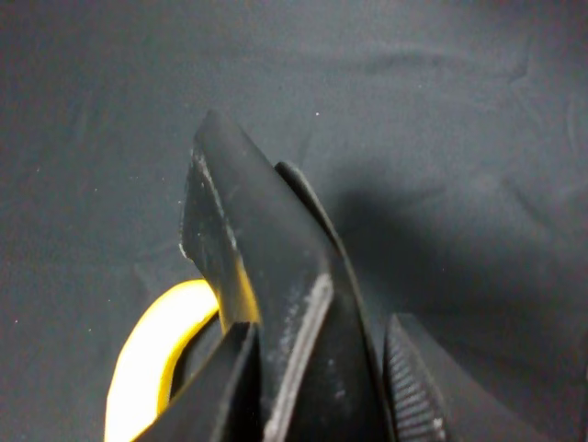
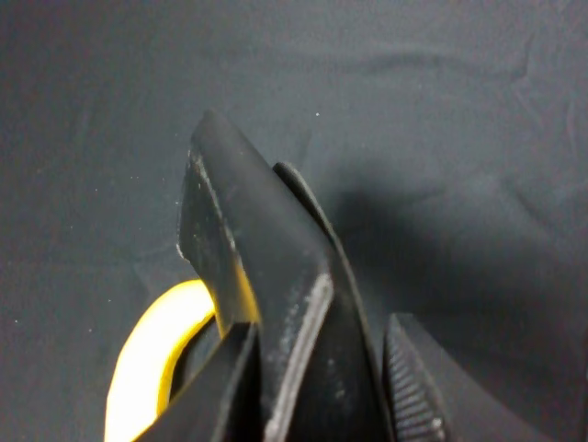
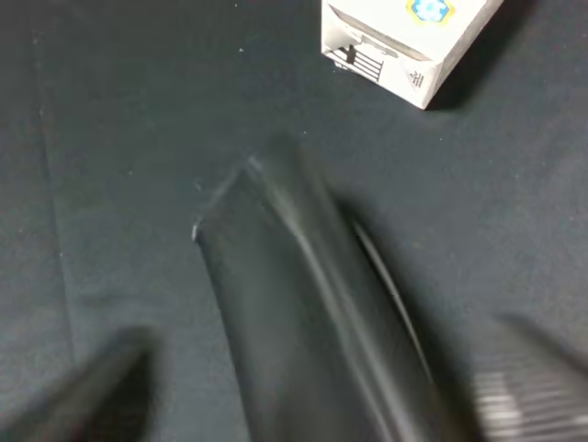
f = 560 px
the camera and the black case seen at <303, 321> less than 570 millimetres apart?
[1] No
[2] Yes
[2]

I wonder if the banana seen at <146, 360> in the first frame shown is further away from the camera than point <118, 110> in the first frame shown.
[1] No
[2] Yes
[1]

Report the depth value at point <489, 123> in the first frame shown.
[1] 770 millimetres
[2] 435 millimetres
[2]

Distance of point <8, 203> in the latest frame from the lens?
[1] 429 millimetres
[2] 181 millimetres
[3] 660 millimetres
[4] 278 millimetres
[4]

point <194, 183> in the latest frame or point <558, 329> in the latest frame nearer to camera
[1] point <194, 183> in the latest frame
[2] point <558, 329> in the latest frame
[2]

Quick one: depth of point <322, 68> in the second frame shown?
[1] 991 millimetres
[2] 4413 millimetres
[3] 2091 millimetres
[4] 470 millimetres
[4]

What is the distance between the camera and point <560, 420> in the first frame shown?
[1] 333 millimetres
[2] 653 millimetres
[1]

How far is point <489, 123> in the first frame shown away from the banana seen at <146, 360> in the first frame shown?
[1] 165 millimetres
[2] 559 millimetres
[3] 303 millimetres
[3]

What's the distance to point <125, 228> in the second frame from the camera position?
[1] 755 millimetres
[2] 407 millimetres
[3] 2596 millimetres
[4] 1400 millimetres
[2]

